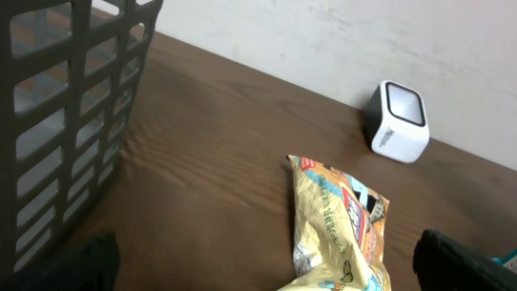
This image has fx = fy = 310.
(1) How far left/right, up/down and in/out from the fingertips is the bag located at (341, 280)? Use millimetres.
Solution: 55 mm to the right, then 114 mm down, then 80 mm forward
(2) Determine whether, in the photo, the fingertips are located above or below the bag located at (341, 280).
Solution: above
